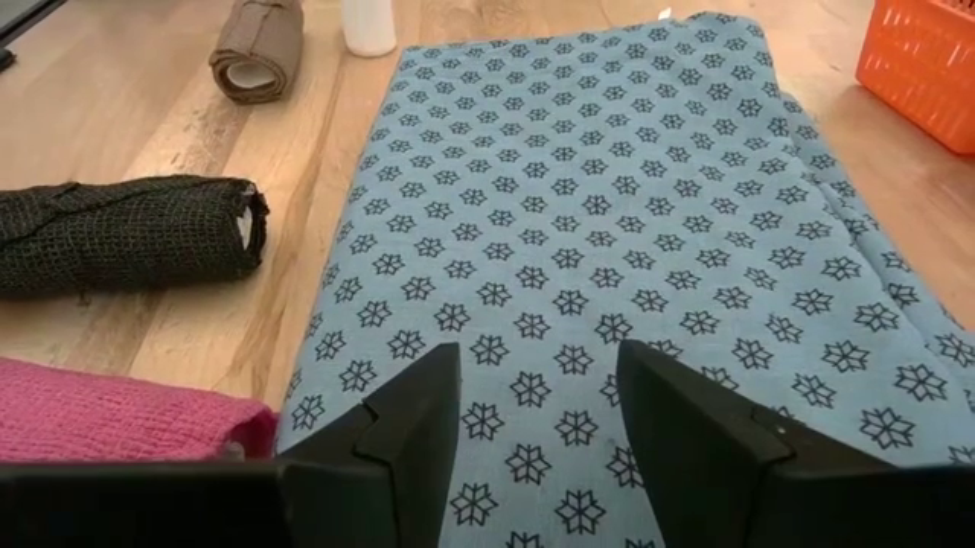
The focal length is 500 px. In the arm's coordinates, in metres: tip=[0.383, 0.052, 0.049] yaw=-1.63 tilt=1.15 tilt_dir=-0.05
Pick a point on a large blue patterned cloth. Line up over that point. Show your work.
Large blue patterned cloth: at (604, 200)
Where the gripper would land: (536, 402)
Offset right in the picture ≈ 0.028 m
Offset up in the picture ≈ 0.076 m
Picture right, in the arm's axes = (cos(yaw), sin(yaw)) = (cos(-1.63), sin(-1.63)) = (-0.059, -0.998)
Picture up, in the arm's axes = (-sin(yaw), cos(yaw)) = (0.998, -0.059)
Move = offset right × picture right + offset up × picture up = 0.028 × (-0.059, -0.998) + 0.076 × (0.998, -0.059) = (0.074, -0.032) m
Target = tip + move = (0.383, 0.052) + (0.074, -0.032) = (0.457, 0.020) m
Distance to move = √(0.074² + (-0.032)²) = 0.081 m
Lined up to begin with (within 0.02 m)? 0.081 ≥ 0.02, so no
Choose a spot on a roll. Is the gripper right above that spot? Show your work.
Roll: at (147, 233)
Where the gripper would land: (536, 402)
Offset right in the picture ≈ -0.126 m
Offset up in the picture ≈ 0.062 m
Picture right, in the arm's axes = (cos(yaw), sin(yaw)) = (cos(-1.63), sin(-1.63)) = (-0.059, -0.998)
Picture up, in the arm's axes = (-sin(yaw), cos(yaw)) = (0.998, -0.059)
Move = offset right × picture right + offset up × picture up = -0.126 × (-0.059, -0.998) + 0.062 × (0.998, -0.059) = (0.069, 0.122) m
Target = tip + move = (0.383, 0.052) + (0.069, 0.122) = (0.452, 0.174) m
Distance to move = √(0.069² + 0.122²) = 0.140 m
Lined up (within 0.02 m)? 0.140 ≥ 0.02, so no
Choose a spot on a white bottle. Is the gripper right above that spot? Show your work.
White bottle: at (370, 40)
Where the gripper would land: (536, 402)
Offset right in the picture ≈ -0.086 m
Offset up in the picture ≈ 0.254 m
Picture right, in the arm's axes = (cos(yaw), sin(yaw)) = (cos(-1.63), sin(-1.63)) = (-0.059, -0.998)
Picture up, in the arm's axes = (-sin(yaw), cos(yaw)) = (0.998, -0.059)
Move = offset right × picture right + offset up × picture up = -0.086 × (-0.059, -0.998) + 0.254 × (0.998, -0.059) = (0.259, 0.071) m
Target = tip + move = (0.383, 0.052) + (0.259, 0.071) = (0.642, 0.123) m
Distance to move = √(0.259² + 0.071²) = 0.269 m
Lined up (within 0.02 m)? 0.269 ≥ 0.02, so no
